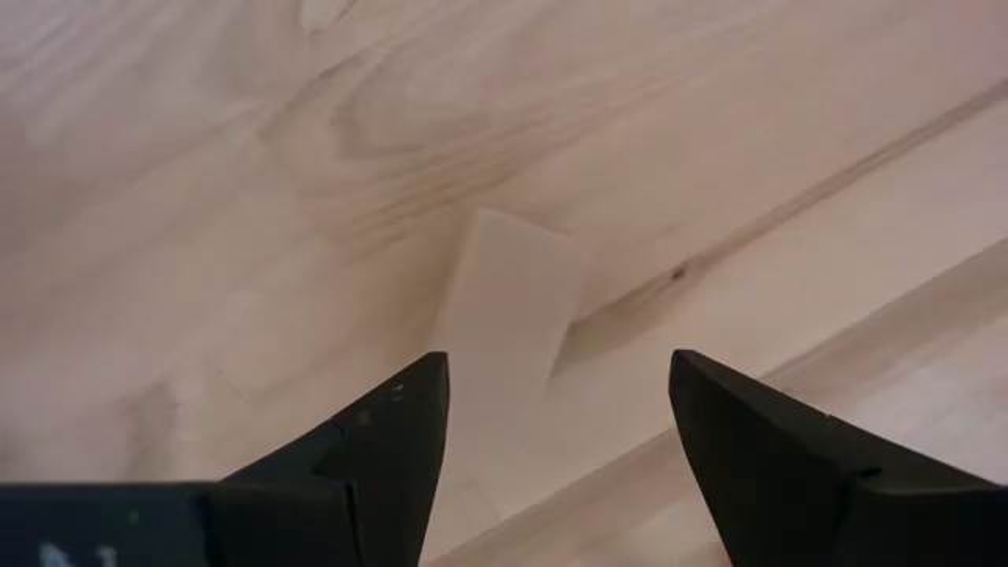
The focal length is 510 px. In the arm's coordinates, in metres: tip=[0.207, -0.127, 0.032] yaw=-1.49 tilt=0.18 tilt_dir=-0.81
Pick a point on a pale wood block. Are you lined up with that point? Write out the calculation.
Pale wood block: at (504, 307)
Where the gripper would land: (521, 319)
Gap right in the image: about -0.006 m
Gap up in the image: about 0.004 m
Image right, in the arm's axes = (cos(yaw), sin(yaw)) = (cos(-1.49), sin(-1.49)) = (0.081, -0.997)
Image up, in the arm's axes = (-sin(yaw), cos(yaw)) = (0.997, 0.081)
Move = gap right * image right + gap up * image up = -0.006 * (0.081, -0.997) + 0.004 * (0.997, 0.081) = (0.004, 0.006) m
New position = tip + move = (0.207, -0.127) + (0.004, 0.006) = (0.211, -0.121) m
Distance to move = sqrt(0.004^2 + 0.006^2) = 0.007 m
Lined up (within 0.02 m)? 0.007 < 0.02, so yes
